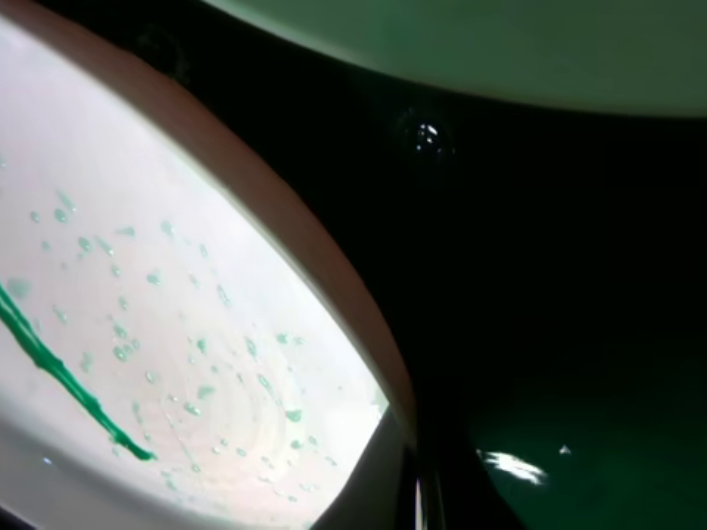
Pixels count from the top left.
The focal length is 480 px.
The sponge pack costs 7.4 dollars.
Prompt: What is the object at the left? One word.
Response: Plate

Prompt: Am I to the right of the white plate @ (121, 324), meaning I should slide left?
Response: yes

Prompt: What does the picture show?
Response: A close-up of a white dish with a green streak and droplets on it, against a dark green background with part of another pale dish at the top.

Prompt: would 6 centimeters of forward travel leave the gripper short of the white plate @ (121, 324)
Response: no

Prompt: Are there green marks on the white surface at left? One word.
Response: Yes

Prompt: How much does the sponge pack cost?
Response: The sponge pack costs 7.4 dollars.

